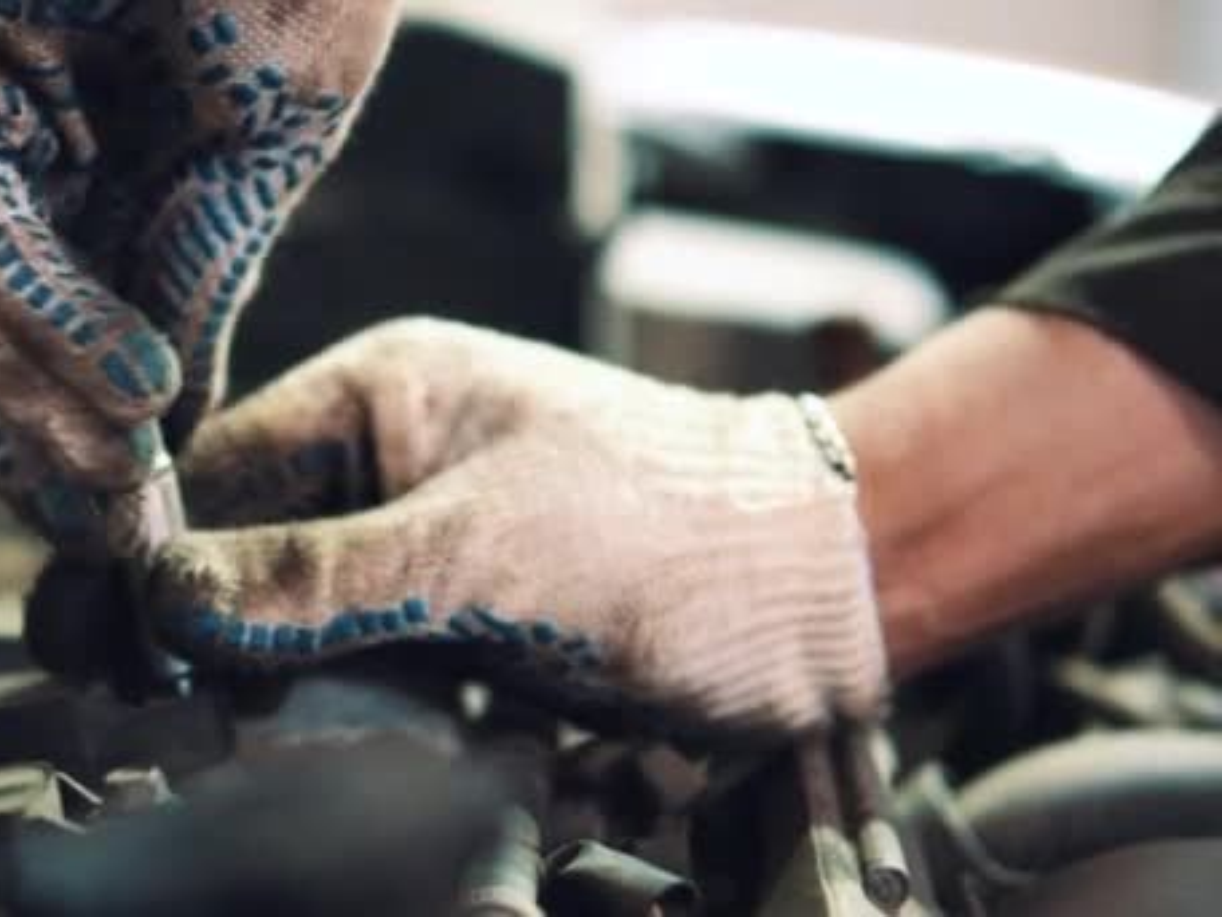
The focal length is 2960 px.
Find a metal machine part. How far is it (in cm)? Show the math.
Pixel: (154, 537)
Edge pixels: (154, 422), (156, 690)
Size in the image = sqrt((156 - 154)^2 + (690 - 422)^2) = 268 px
True size: about 6.2 cm
Distance = focal length * true size / size in the image = 2960 * 6.2 / 268 = 68.5 cm
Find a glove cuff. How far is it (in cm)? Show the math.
Pixel: (775, 572)
Edge pixels: (762, 395), (783, 733)
Size in the image = sqrt((783 - 762)^2 + (733 - 395)^2) = 339 px
True size: about 8.3 cm
Distance = focal length * true size / size in the image = 2960 * 8.3 / 339 = 72.5 cm
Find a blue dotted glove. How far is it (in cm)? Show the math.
Pixel: (529, 534)
Edge pixels: (186, 481), (866, 577)
Size in the image = sqrt((866 - 186)^2 + (577 - 481)^2) = 687 px
True size: about 16.6 cm
Distance = focal length * true size / size in the image = 2960 * 16.6 / 687 = 71.5 cm
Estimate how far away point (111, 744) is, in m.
0.68
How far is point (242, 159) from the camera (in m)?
0.68
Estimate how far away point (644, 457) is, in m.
0.72
